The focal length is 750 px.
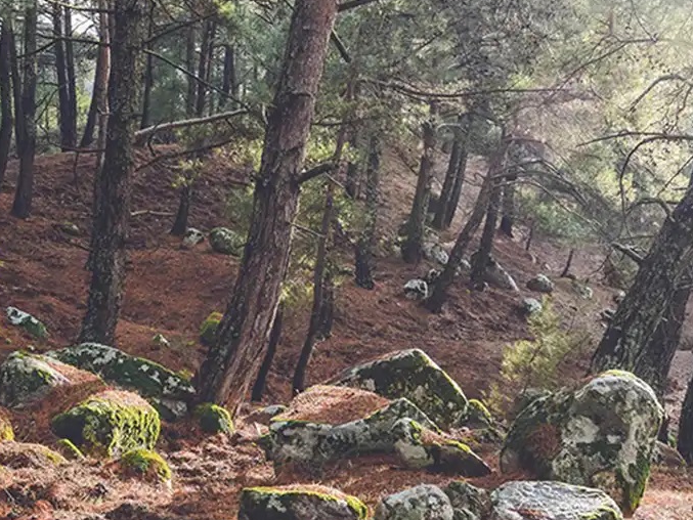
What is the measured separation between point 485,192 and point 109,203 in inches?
528

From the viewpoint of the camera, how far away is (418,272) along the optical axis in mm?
23812

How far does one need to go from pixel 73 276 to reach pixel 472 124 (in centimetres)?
1114

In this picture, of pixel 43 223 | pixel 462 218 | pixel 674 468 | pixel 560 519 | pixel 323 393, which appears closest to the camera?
pixel 560 519

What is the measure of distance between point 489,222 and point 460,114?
624 cm

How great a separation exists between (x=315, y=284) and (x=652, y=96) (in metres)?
6.25

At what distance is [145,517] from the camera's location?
5910mm

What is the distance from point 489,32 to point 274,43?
4.66 meters

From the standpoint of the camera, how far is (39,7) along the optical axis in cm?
1443

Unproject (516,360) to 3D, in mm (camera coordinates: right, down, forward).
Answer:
(3069, 1832, 14593)

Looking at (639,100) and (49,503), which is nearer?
(49,503)

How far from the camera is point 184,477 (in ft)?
23.9

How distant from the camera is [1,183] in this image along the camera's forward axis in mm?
19710

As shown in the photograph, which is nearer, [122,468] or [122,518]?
[122,518]

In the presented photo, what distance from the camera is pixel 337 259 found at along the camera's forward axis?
15.8 m

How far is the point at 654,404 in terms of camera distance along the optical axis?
7.16 metres

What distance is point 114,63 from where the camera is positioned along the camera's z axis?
8825 millimetres

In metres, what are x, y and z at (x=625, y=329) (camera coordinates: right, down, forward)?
(3.12, 0.76, 9.11)

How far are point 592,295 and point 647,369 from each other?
19794mm

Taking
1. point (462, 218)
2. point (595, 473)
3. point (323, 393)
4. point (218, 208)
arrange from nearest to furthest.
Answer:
point (595, 473)
point (323, 393)
point (218, 208)
point (462, 218)

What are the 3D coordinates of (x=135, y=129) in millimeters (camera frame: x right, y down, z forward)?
(-2581, -1597, 8888)

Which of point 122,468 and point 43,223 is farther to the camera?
point 43,223

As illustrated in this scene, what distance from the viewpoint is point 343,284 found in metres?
20.9
